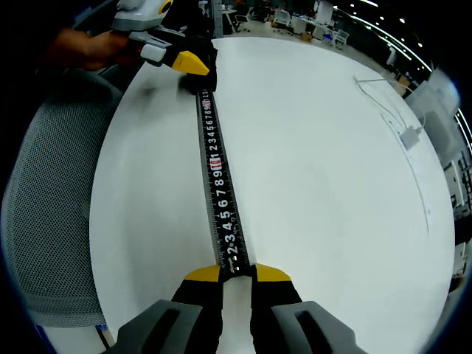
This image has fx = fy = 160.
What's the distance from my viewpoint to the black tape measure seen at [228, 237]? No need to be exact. 11 cm
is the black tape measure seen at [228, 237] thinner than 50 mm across yes
